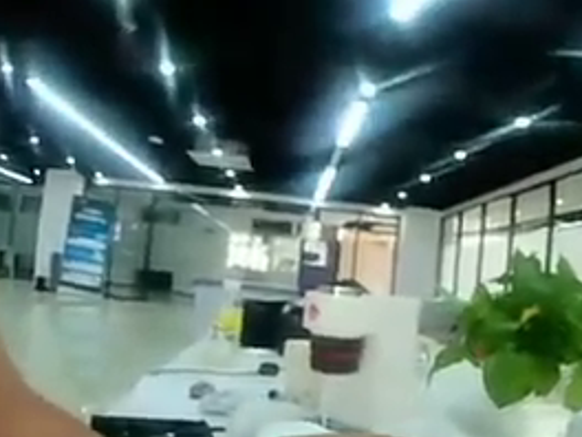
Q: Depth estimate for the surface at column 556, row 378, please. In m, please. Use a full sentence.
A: Judging by eye, the surface at column 556, row 378 is 0.56 meters from the camera.
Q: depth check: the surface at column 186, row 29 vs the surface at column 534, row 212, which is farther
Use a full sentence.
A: From the camera's viewpoint, the farther of the surface at column 186, row 29 and the surface at column 534, row 212 is the surface at column 534, row 212.
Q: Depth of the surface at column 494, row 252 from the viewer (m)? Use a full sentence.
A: From the viewpoint of this photo, the surface at column 494, row 252 is 5.53 meters away.
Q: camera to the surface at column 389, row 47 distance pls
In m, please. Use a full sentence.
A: The surface at column 389, row 47 is at a depth of 3.31 meters.
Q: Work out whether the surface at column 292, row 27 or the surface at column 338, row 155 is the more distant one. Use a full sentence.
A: Looking at the surface at column 292, row 27 and the surface at column 338, row 155, the one further back is the surface at column 338, row 155.
